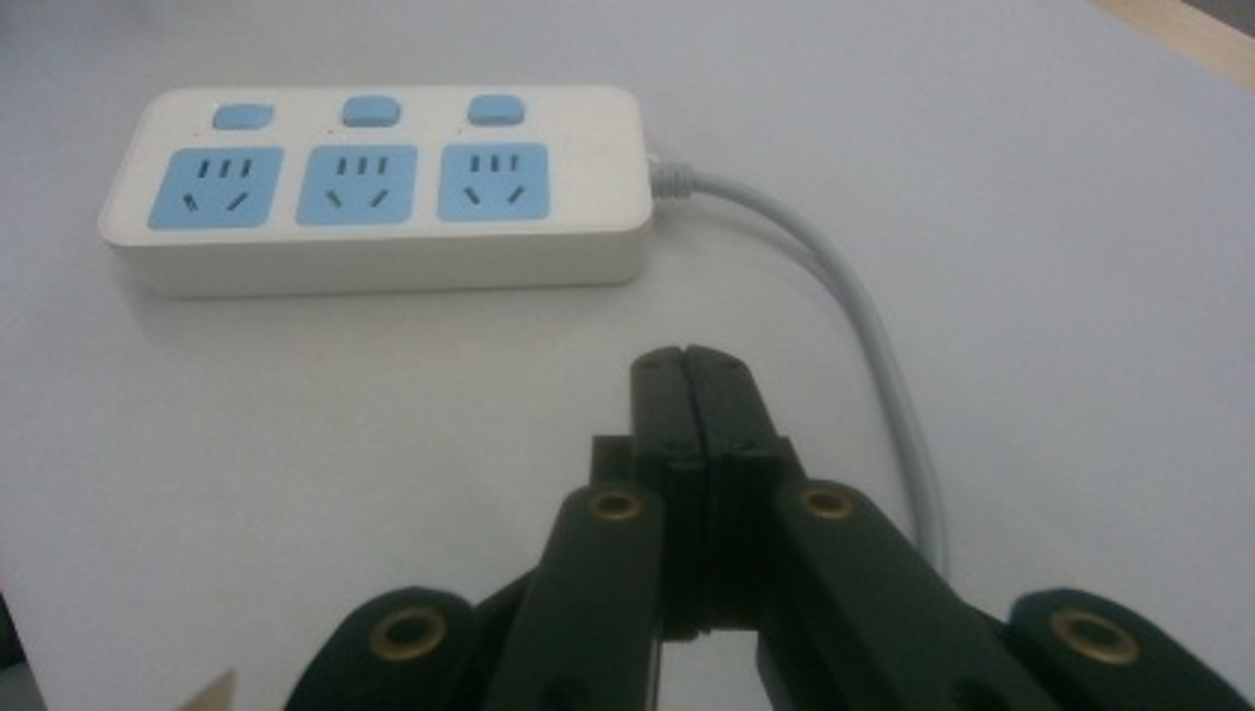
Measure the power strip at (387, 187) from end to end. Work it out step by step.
True size ~ 16.4 cm
Opposite edges: (110, 195), (645, 181)
Size in the image = sqrt((645 - 110)**2 + (195 - 181)**2) = 535 px
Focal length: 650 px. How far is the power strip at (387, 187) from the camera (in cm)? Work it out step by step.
Distance = focal length * true size / size in the image = 650 * 16.4 / 535 = 19.9 cm
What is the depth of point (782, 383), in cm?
21.2
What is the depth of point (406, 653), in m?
0.055
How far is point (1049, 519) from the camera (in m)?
0.195
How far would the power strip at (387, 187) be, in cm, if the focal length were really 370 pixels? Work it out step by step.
Distance = focal length * true size / size in the image = 370 * 16.4 / 535 = 11.3 cm
